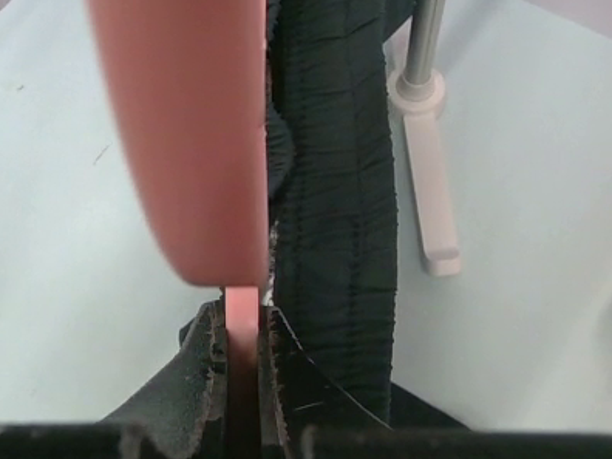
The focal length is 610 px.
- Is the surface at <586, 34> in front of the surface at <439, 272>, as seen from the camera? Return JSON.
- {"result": false}
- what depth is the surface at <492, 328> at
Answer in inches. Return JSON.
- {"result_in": 20.8}
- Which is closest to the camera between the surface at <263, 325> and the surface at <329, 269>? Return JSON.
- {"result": "surface at <263, 325>"}
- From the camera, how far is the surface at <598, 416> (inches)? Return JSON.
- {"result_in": 19.6}
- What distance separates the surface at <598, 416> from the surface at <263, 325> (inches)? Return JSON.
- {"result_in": 18.3}
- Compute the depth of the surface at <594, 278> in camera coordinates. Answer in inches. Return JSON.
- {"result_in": 21.3}
